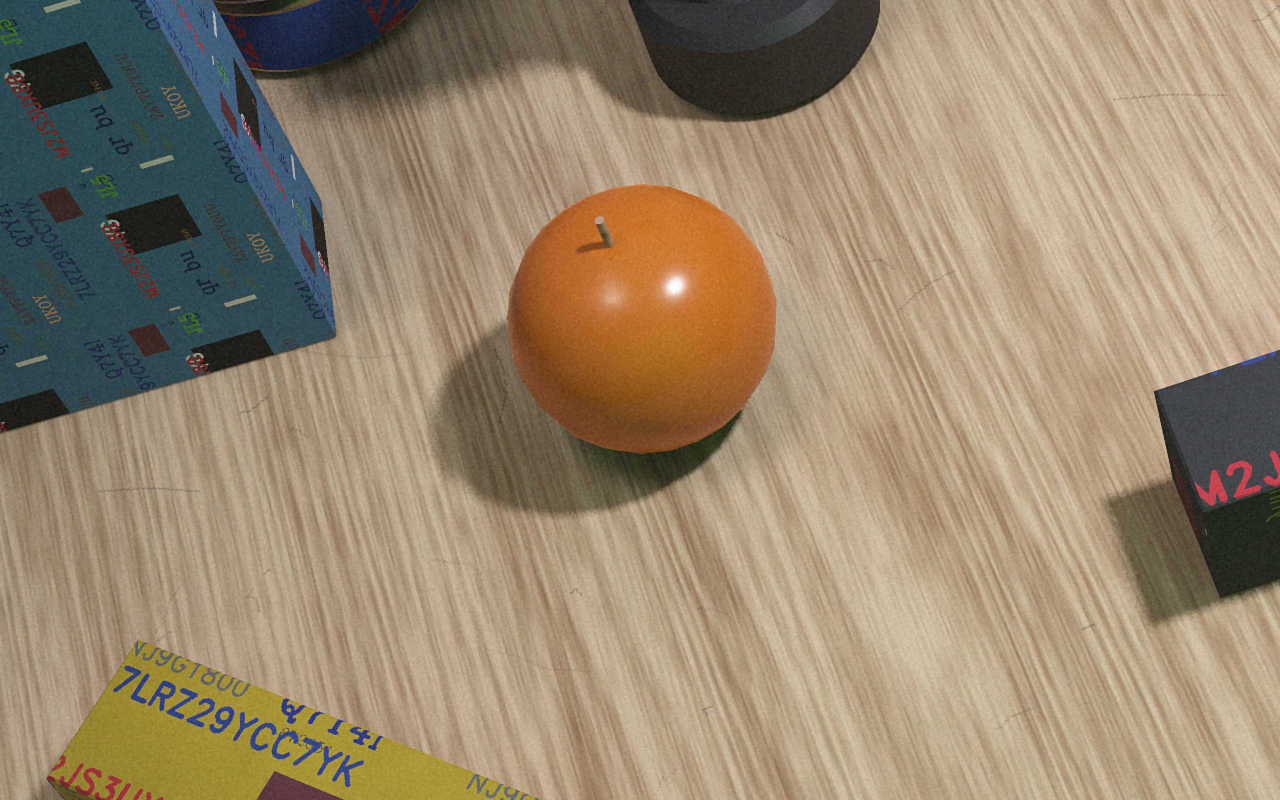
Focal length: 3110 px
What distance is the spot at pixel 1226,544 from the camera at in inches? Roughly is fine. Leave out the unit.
30
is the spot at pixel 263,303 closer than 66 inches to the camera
Yes
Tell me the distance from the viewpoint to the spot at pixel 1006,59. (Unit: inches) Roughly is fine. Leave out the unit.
35
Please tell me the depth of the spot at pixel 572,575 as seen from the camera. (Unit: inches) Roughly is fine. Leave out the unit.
33
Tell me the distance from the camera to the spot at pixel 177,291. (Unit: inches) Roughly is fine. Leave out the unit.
34
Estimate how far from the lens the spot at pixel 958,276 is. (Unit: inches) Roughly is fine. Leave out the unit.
33
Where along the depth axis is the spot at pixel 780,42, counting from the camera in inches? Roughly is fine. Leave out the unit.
34
